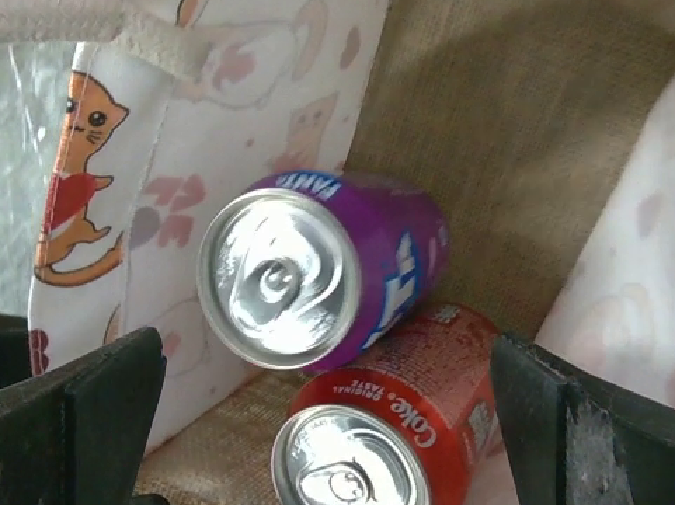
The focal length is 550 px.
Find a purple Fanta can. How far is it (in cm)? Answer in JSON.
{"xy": [316, 258], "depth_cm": 16.0}
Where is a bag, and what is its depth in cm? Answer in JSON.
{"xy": [528, 55], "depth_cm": 22.5}
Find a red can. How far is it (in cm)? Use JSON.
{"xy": [379, 448], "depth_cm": 16.2}
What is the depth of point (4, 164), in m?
0.395
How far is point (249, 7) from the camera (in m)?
0.166
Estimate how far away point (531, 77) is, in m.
0.226
